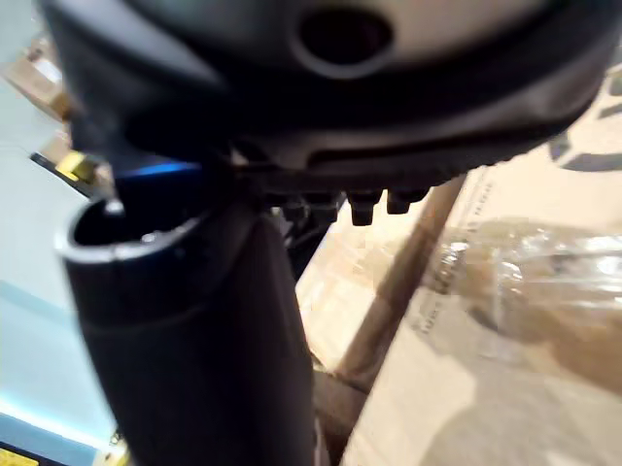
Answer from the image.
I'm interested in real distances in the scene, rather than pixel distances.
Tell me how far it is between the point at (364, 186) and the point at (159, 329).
4.8 centimeters
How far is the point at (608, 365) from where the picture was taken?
8.9 centimeters
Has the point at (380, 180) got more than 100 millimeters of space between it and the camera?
no
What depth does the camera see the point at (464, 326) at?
13.2 centimeters
